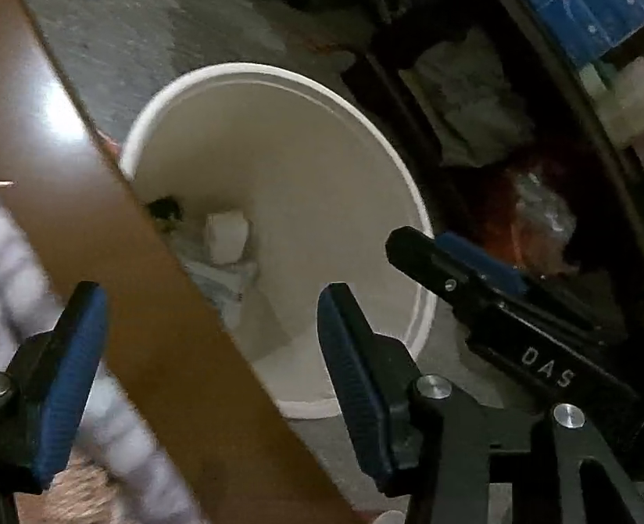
camera depth of the bin at (375, 154) (m) = 0.416
d(point (140, 295), point (514, 421)) (m) = 0.125
measured depth of point (514, 421) (m) = 0.087
point (584, 346) depth estimate (m) = 0.153
point (140, 295) depth estimate (m) = 0.158
est. distance the bin at (375, 154) to point (1, 348) (m) = 0.356
